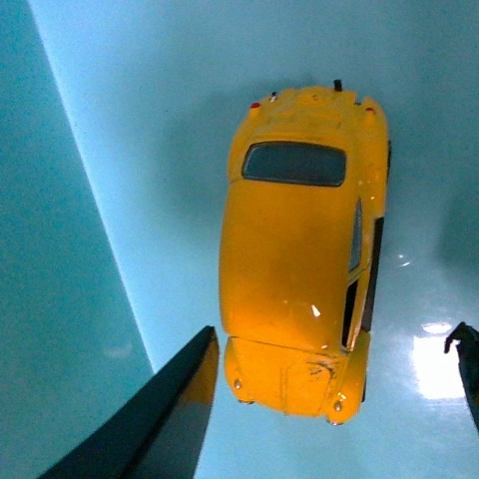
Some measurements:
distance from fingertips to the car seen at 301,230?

The gap is 28 mm.

